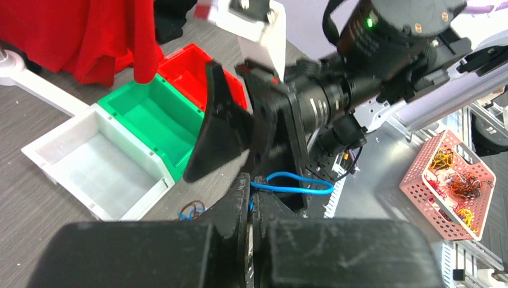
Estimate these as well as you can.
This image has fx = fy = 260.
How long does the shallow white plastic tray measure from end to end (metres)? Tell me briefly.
Physically, the shallow white plastic tray is about 0.183 m in length.
